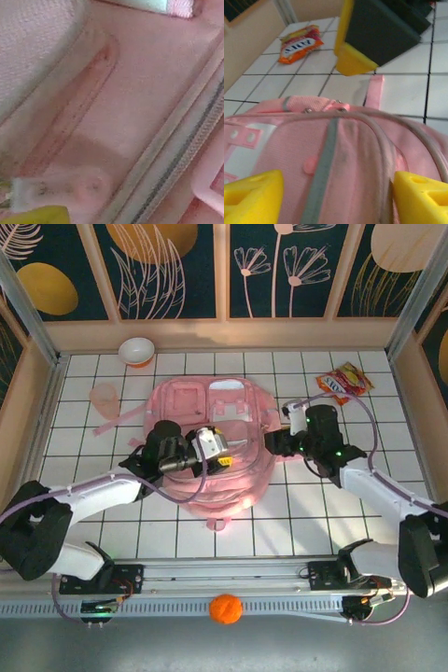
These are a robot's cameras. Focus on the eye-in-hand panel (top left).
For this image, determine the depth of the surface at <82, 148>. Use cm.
17.3 cm.

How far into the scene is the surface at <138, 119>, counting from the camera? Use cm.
17.1 cm.

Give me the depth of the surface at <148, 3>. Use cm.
18.4 cm.

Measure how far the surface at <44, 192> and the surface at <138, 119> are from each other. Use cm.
4.4 cm.

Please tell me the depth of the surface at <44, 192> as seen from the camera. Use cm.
15.9 cm.

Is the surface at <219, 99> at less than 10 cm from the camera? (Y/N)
N.

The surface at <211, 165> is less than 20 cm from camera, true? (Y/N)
Y.

